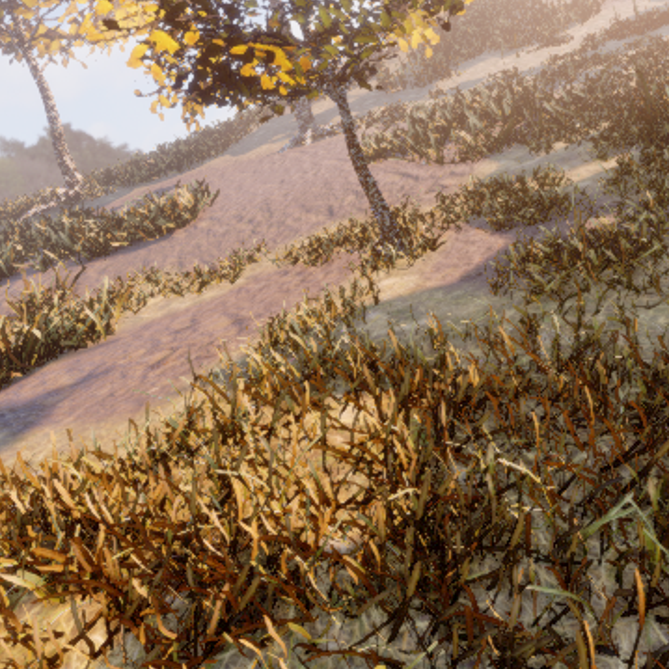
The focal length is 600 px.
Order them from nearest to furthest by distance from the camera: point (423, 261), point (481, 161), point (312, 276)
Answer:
point (423, 261) → point (312, 276) → point (481, 161)

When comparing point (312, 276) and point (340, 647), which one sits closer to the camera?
point (340, 647)

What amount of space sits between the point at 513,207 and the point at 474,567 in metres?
6.80

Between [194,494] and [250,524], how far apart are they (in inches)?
14.2

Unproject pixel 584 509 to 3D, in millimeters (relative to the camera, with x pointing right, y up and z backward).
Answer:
(1346, -915, -3264)

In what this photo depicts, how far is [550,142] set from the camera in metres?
11.4

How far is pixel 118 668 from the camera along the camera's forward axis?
308 centimetres

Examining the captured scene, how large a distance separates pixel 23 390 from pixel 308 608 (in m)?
6.98

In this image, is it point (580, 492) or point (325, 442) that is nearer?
point (580, 492)

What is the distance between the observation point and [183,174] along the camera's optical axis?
2929 cm

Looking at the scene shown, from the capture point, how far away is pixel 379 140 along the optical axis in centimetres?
1550

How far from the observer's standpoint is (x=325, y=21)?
6.41 metres

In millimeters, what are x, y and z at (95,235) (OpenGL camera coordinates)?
(-6327, 2743, -16243)

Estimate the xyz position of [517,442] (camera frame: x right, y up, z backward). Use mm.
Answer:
(1071, -606, -3517)

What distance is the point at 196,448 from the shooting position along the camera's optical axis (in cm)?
455

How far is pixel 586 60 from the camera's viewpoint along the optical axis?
1832 centimetres

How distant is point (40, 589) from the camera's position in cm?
360

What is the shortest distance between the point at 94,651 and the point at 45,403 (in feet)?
16.9

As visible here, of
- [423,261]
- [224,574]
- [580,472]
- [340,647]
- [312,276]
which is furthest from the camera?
[312,276]

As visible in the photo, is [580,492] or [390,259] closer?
[580,492]

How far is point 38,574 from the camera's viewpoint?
3.94 meters

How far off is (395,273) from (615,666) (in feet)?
20.0

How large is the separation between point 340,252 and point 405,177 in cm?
380
